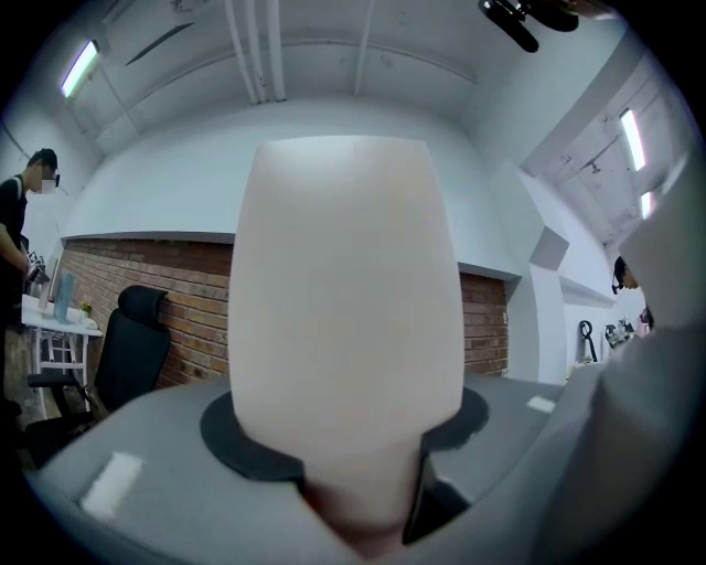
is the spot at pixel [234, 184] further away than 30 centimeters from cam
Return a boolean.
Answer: True
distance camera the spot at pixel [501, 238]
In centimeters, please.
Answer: 72.4 centimeters
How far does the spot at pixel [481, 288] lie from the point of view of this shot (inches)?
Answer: 29.8 inches
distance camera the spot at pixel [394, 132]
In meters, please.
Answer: 0.880 meters
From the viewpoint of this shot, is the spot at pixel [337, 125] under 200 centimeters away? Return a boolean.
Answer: True
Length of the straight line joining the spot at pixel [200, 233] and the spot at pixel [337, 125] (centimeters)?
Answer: 100.3 centimeters
